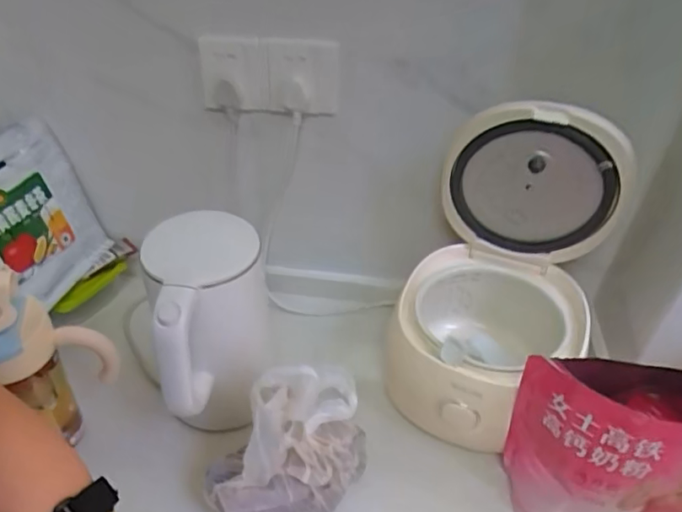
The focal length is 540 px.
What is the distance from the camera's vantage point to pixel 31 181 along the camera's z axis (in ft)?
2.44

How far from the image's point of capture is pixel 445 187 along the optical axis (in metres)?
0.73

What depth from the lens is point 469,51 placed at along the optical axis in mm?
706

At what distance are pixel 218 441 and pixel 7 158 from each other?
481 mm

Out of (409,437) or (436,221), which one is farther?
(436,221)

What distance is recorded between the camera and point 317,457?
1.912 ft

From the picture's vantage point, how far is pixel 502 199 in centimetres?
70.1

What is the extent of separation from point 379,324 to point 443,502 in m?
0.30

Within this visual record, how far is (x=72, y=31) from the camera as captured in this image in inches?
29.56

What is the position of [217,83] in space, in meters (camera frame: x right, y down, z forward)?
(-0.165, -0.227, 0.724)

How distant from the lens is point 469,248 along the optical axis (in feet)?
2.49

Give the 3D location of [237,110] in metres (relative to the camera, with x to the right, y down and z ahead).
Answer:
(-0.143, -0.197, 0.750)

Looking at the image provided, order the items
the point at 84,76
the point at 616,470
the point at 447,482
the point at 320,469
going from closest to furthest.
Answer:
the point at 616,470 < the point at 320,469 < the point at 447,482 < the point at 84,76

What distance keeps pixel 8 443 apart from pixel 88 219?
59.3cm

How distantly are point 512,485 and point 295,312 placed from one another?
1.346 ft

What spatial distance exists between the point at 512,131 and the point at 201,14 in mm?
420

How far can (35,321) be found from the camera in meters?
0.57

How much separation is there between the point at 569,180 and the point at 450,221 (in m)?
0.16

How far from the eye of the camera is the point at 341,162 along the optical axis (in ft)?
2.46

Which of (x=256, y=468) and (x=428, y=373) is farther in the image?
(x=428, y=373)

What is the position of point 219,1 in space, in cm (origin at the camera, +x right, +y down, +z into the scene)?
(-14.6, -30.1, 65.8)

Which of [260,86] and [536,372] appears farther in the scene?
[260,86]

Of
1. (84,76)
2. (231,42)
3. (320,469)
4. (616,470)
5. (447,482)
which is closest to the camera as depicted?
(616,470)
